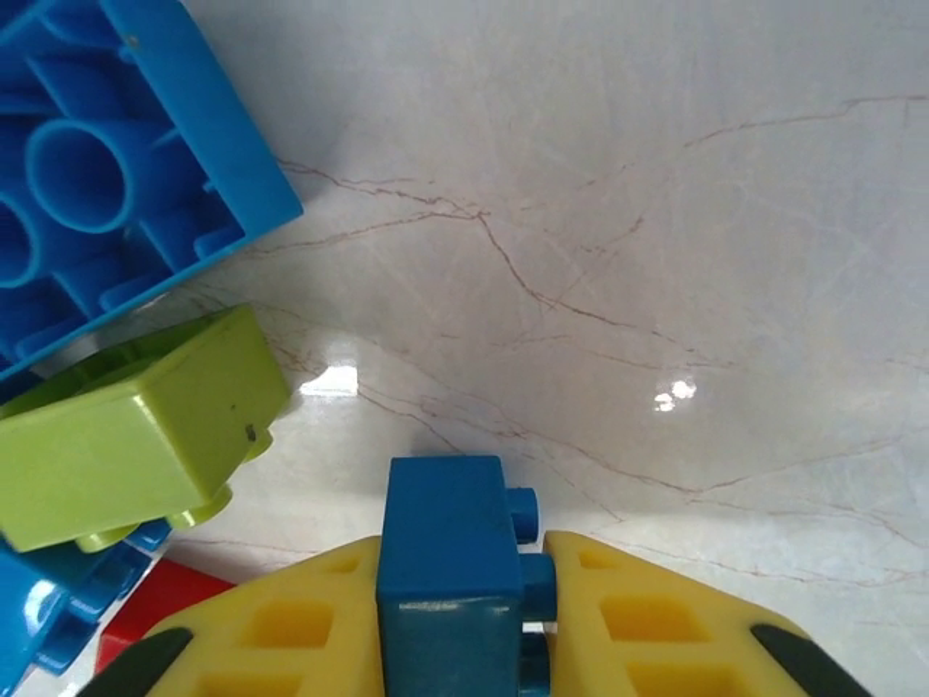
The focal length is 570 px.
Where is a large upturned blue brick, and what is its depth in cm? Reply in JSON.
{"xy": [103, 174], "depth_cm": 7.1}
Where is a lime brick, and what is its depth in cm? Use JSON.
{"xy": [132, 436], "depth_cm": 7.1}
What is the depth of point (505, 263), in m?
0.09
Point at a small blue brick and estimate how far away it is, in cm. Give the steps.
Location: (452, 536)
Edge pixels: (378, 576), (553, 576)
Size in the image = 553 - 378 = 175 px
Real size ~ 2.4 cm
Depth = focal length * real size / size in the image = 570 * 2.4 / 175 = 7.8 cm
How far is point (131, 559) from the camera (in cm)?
9.7
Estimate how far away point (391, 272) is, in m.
0.09
